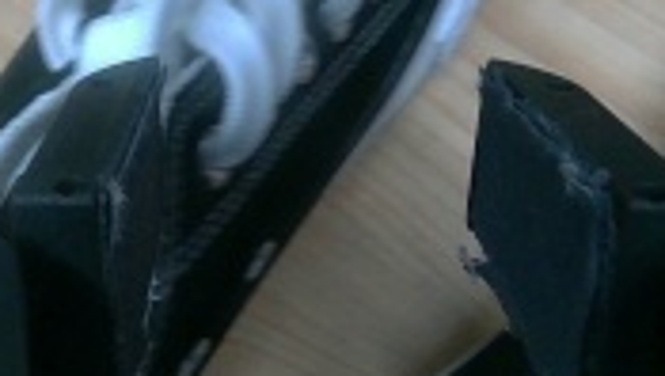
Would you say point <378, 309> sits under 20 inches away from the camera? Return a boolean. true
Looking from the camera, how much further away is point <260, 339> than point <104, 324>, in inches? 4.7
Find the distance between point <587, 260> and the camera. Answer in inches. 3.1
At what distance from the camera does point <613, 317> appear, in inches? 3.1
Say which is nearer to the lens: point <47, 332> or point <435, 248>. point <47, 332>
